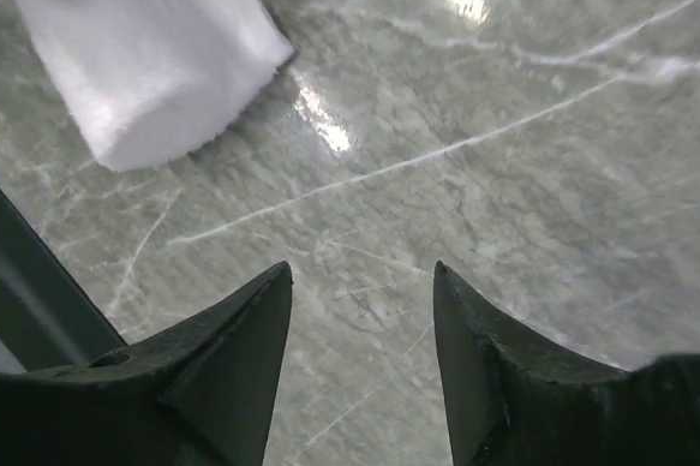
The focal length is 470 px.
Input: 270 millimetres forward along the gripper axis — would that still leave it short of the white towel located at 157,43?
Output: no
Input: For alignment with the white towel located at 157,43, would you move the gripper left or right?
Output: left
